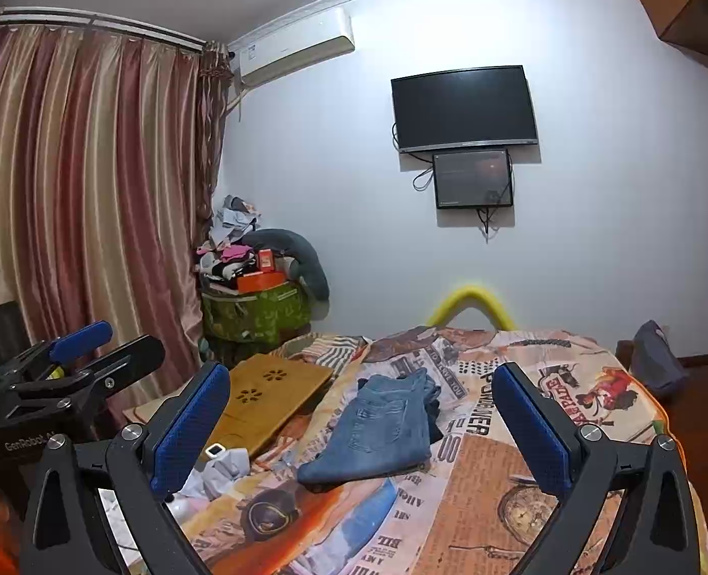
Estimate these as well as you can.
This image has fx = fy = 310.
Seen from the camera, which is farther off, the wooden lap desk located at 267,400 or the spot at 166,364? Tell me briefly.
Looks like the spot at 166,364.
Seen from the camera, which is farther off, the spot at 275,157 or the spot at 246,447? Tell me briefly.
Looks like the spot at 275,157.
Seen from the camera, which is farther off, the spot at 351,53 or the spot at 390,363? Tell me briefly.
Looks like the spot at 351,53.
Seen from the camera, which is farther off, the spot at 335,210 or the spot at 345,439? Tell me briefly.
Looks like the spot at 335,210.
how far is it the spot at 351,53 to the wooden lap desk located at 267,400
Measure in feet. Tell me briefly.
About 6.2 ft apart.
